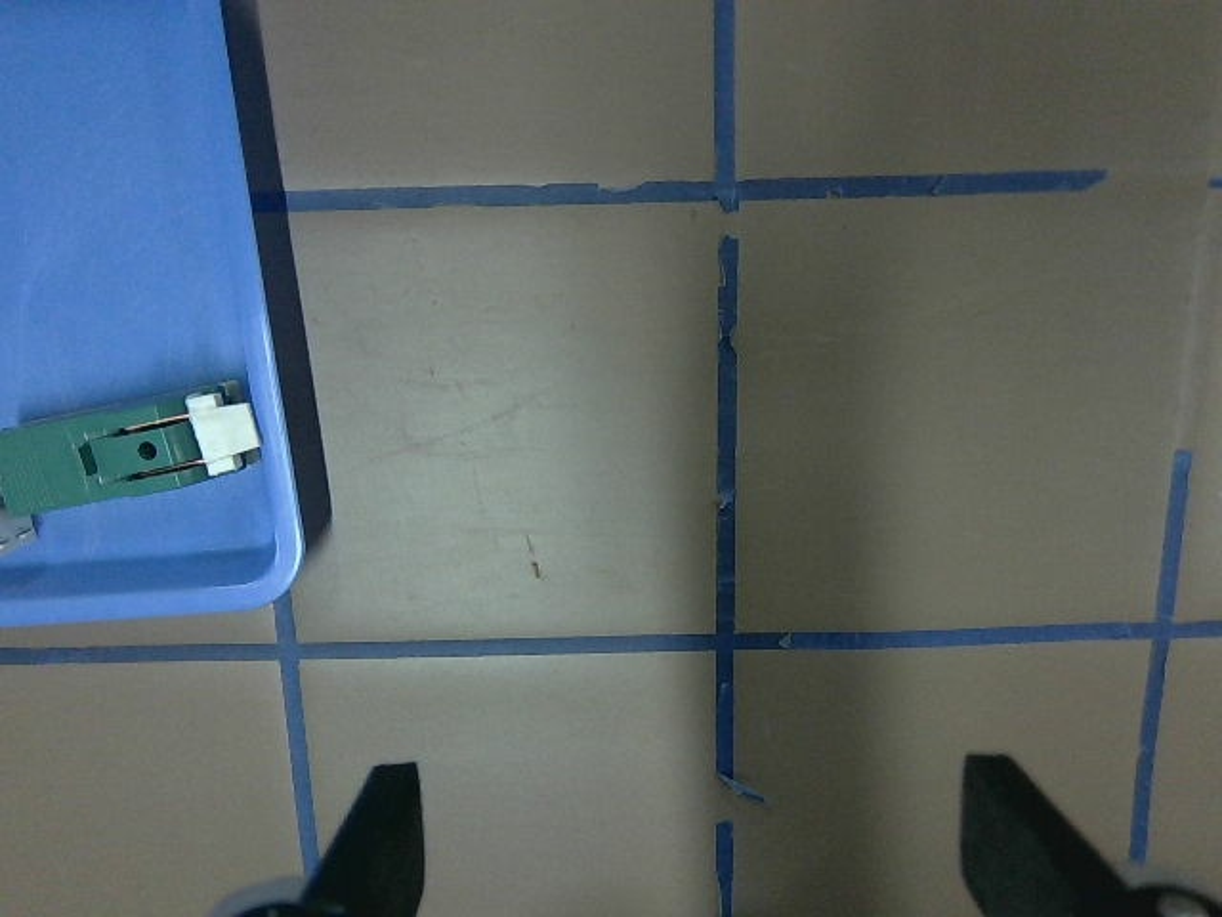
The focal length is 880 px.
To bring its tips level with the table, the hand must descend 31 centimeters.
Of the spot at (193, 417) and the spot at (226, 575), the spot at (193, 417) is higher.
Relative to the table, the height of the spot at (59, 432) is 4 centimeters.
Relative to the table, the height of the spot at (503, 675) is 0 centimeters.
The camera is 45 centimeters above the table.
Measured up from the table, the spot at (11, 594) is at 2 centimeters.
